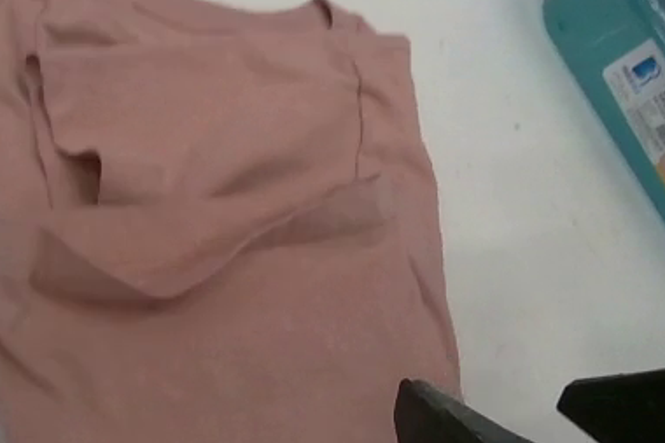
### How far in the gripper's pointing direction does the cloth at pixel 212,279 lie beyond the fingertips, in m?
~0.144 metres

